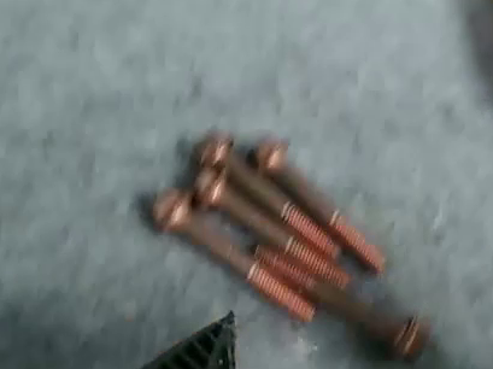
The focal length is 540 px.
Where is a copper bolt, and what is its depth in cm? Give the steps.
Pixel: (270, 154)
Opposite edges: (260, 144), (383, 267)
Size in pixels = √((383 − 260)² + (267 − 144)²) = 174 px
Actual size ≈ 7.5 cm
Depth = focal length × actual size ÷ size in pixels = 540 × 7.5 ÷ 174 = 23.3 cm
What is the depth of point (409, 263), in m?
0.24
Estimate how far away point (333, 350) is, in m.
0.21
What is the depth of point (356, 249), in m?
0.23
